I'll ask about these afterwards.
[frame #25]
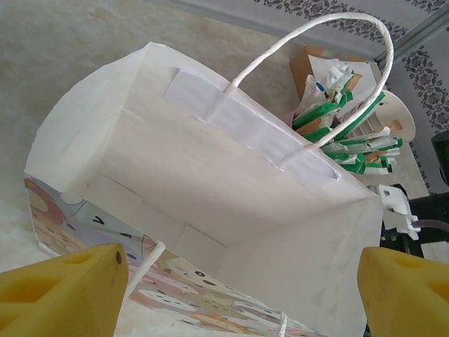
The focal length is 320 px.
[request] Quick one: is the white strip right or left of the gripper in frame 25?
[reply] left
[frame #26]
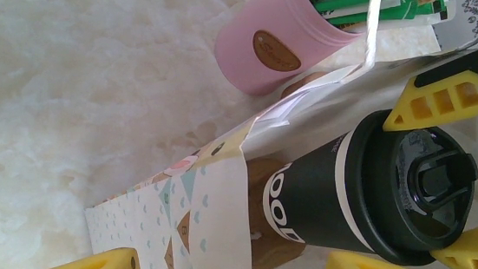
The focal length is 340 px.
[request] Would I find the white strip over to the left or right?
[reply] right
